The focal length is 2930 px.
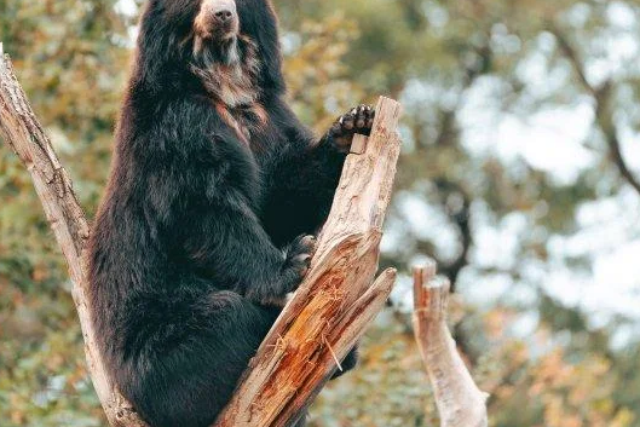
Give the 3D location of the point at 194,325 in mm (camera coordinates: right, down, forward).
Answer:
(-498, 445, 11611)

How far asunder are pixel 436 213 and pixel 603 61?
304 cm

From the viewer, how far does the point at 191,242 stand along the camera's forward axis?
11890 millimetres

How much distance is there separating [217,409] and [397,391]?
20.4ft

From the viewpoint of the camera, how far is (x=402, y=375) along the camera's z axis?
17.9 m

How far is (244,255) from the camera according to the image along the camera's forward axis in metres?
11.7

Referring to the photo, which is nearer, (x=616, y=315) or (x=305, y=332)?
(x=305, y=332)

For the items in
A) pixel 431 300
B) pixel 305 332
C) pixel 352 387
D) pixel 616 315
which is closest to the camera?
pixel 305 332

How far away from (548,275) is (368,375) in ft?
63.9

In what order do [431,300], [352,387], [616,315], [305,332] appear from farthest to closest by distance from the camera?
[616,315], [352,387], [431,300], [305,332]

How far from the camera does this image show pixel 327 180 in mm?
12359

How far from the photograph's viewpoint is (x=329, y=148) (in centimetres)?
1218

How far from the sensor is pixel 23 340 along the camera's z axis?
81.4 ft

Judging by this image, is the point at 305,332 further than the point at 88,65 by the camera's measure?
No

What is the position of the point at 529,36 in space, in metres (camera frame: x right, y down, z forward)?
(2.56, -2.16, 35.80)

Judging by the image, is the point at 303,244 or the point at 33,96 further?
the point at 33,96

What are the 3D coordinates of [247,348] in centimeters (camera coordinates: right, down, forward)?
(-28, 53, 1148)

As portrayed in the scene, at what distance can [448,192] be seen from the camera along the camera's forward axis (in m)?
38.2

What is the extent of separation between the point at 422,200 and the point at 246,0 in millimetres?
24894

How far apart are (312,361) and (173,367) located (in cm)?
104

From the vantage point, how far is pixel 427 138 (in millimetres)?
38887

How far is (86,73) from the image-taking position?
18902 mm

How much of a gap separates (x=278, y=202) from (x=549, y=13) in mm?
22233
